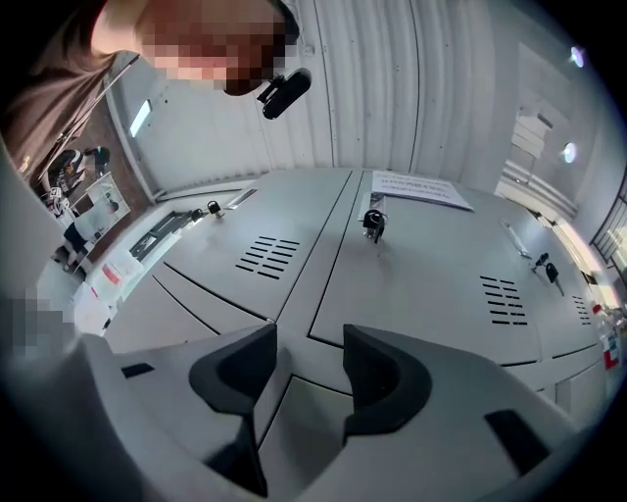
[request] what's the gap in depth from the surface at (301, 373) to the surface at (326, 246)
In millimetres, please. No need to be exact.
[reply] The gap is 80 mm.
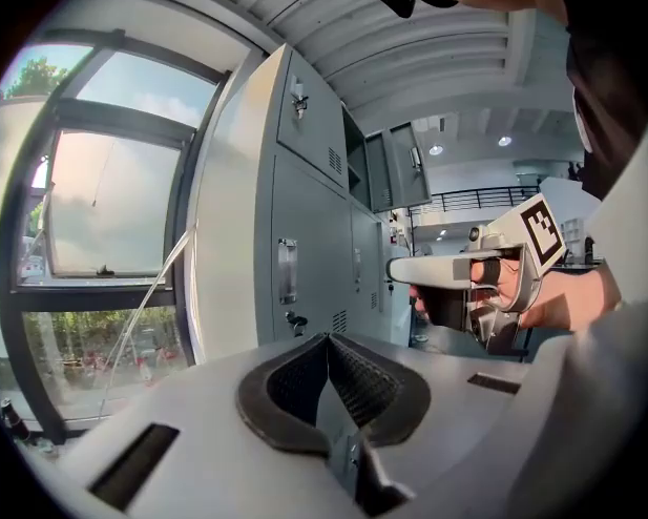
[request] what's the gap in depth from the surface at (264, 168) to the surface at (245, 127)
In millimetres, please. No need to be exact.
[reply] The gap is 34 mm.
